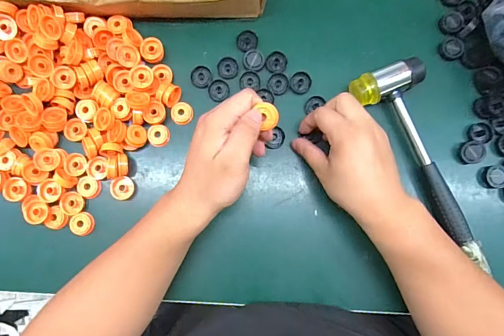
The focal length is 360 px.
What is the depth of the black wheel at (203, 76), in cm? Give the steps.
Edges: (202, 65), (202, 88)
Real size ~ 2.7 cm
Size in the image = 88 - 65 = 23 px
Depth = focal length * real size / size in the image = 360 * 2.7 / 23 = 42.3 cm
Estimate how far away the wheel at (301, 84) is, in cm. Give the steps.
Edges: (300, 71), (300, 94)
Real size ~ 2.7 cm
Size in the image = 94 - 71 = 23 px
Depth = focal length * real size / size in the image = 360 * 2.7 / 23 = 42.3 cm
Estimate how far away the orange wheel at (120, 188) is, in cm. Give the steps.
Edges: (109, 188), (135, 188)
Real size ~ 2.9 cm
Size in the image = 135 - 109 = 26 px
Depth = focal length * real size / size in the image = 360 * 2.9 / 26 = 40.2 cm
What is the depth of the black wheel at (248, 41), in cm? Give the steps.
Edges: (236, 41), (258, 41)
Real size ~ 2.7 cm
Size in the image = 258 - 236 = 22 px
Depth = focal length * real size / size in the image = 360 * 2.7 / 22 = 44.2 cm
